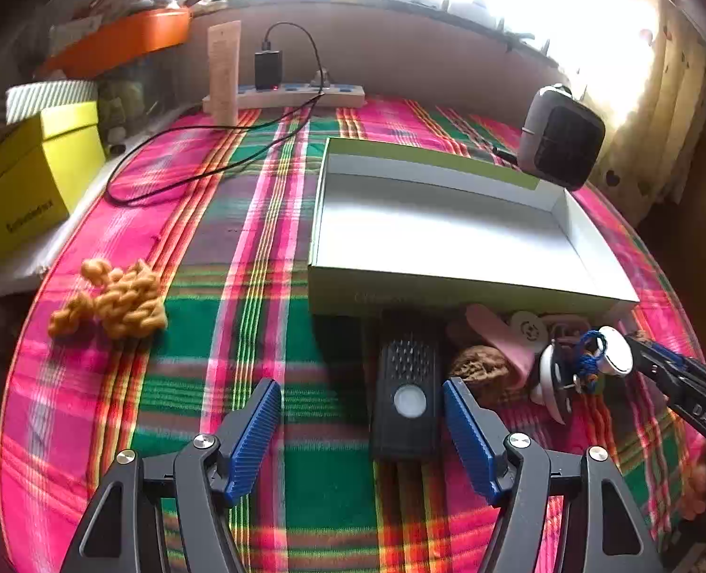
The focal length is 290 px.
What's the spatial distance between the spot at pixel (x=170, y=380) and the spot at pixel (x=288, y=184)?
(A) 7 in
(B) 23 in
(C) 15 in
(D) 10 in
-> A
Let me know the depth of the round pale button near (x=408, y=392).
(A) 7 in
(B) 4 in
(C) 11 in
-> B
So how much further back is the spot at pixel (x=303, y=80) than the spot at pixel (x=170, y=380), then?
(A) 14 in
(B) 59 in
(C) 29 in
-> A
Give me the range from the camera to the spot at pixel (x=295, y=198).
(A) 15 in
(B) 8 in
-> B
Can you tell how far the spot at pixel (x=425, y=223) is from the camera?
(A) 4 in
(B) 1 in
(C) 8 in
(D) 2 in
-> C
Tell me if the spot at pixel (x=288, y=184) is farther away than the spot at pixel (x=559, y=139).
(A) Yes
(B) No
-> B
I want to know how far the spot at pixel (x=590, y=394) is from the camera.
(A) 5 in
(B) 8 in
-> A
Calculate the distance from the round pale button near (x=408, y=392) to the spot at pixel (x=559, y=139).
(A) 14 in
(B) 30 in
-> A
